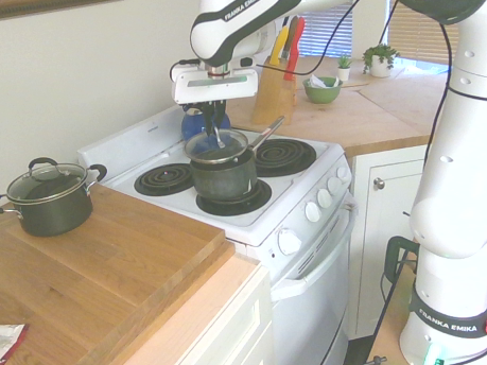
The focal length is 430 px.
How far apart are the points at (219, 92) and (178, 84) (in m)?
0.10
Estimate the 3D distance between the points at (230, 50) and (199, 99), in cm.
22.3
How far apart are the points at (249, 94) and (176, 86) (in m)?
0.18
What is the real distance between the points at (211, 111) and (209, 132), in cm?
5.4
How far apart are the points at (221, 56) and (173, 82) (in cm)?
20.2
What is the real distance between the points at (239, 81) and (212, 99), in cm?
7.4
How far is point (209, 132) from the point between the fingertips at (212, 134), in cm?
2.1
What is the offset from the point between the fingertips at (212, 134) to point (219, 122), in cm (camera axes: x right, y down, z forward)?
1.6, -2.7, -2.4
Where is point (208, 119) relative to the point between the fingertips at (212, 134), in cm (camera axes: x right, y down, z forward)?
-0.9, -3.4, -3.8
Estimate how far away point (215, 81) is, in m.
0.95
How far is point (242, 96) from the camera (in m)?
0.99
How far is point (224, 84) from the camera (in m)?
0.96
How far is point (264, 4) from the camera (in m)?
0.68
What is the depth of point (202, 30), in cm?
76.1
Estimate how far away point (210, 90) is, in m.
0.96
